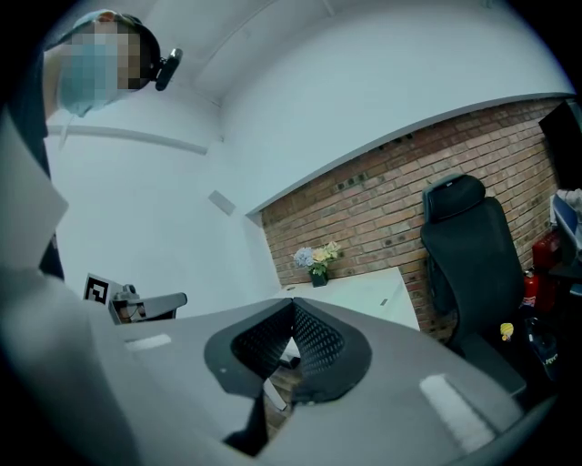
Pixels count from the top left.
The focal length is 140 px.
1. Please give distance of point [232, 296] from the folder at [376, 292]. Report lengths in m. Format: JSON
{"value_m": 0.922}
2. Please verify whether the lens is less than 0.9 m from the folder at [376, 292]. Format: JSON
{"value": true}
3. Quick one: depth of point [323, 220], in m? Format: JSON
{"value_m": 0.880}
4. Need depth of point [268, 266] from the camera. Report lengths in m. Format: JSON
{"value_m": 1.097}
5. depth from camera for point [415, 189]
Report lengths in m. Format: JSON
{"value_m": 0.570}
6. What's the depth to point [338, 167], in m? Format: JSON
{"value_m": 0.789}
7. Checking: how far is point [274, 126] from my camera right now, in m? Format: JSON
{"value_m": 0.847}
